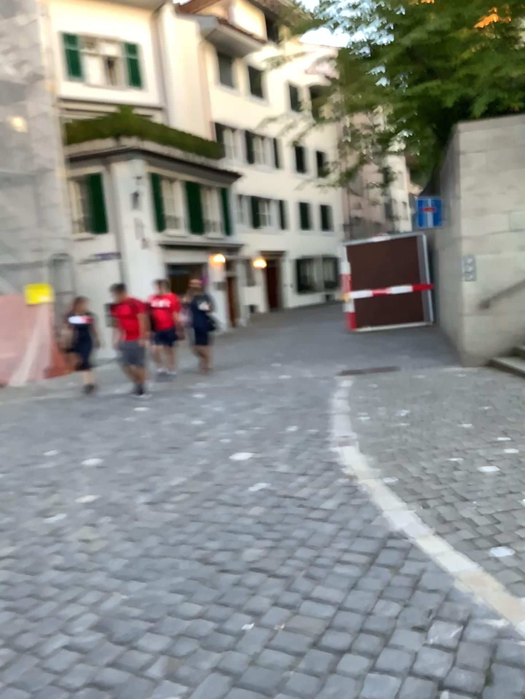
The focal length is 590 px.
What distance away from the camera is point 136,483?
4426 mm

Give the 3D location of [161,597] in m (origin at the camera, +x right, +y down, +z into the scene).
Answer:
(-0.46, 1.18, 2.69)

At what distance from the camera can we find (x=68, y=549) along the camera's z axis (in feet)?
10.9

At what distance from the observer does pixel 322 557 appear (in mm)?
2973

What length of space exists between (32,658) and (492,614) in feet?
6.05

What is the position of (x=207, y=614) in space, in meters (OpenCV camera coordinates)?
(-0.23, 1.17, 2.51)

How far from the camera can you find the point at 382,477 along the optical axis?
13.4ft

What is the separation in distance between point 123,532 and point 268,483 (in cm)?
113

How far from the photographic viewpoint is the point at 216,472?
4.57 m

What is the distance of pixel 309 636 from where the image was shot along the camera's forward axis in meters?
2.30

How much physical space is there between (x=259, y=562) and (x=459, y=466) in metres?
1.79

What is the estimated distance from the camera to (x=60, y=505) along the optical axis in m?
4.04

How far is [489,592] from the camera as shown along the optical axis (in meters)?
2.53

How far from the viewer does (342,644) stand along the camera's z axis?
2.23m

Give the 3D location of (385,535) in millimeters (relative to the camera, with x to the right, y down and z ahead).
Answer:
(675, 1052, 3184)
